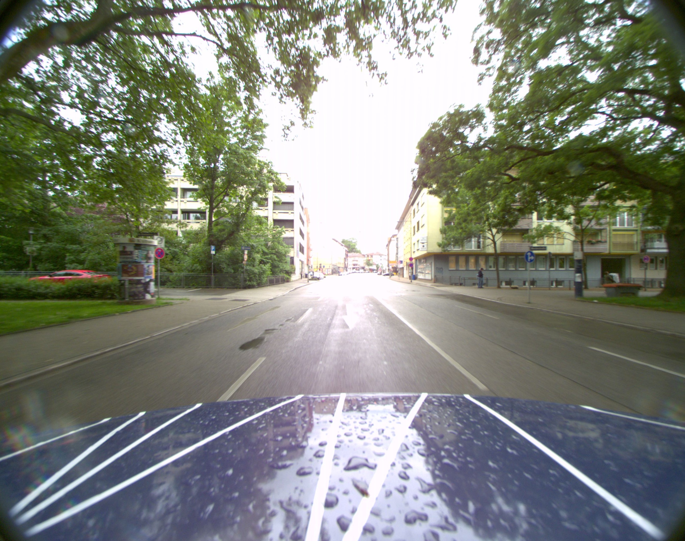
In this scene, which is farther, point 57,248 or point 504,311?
point 57,248

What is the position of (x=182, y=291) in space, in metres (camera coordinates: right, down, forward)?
(-11.78, 1.37, 17.58)

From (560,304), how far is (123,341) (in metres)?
16.6

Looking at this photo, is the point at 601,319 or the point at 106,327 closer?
the point at 106,327

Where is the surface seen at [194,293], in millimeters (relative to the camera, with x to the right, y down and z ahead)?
(-10296, 1430, 16559)

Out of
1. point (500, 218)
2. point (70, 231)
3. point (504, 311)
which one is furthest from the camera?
point (70, 231)

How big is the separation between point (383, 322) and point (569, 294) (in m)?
18.3

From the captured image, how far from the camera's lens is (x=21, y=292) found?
11960 mm

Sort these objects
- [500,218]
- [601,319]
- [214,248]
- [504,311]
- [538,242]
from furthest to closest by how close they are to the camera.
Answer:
[538,242]
[214,248]
[500,218]
[504,311]
[601,319]

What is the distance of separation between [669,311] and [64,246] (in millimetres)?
37754

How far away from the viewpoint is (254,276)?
20.5 m

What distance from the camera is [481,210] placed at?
1694 centimetres

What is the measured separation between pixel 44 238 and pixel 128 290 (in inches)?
956

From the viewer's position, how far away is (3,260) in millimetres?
19464

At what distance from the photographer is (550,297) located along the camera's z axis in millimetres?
15455

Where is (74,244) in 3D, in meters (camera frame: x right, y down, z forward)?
(-23.71, -2.55, 21.16)

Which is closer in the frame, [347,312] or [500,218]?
[347,312]

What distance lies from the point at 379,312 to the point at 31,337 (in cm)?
977

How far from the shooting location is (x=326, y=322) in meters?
8.01

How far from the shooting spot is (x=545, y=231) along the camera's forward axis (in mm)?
23779

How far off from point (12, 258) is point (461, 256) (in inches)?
1749

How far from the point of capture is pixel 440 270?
99.8 feet

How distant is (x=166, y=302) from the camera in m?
12.6
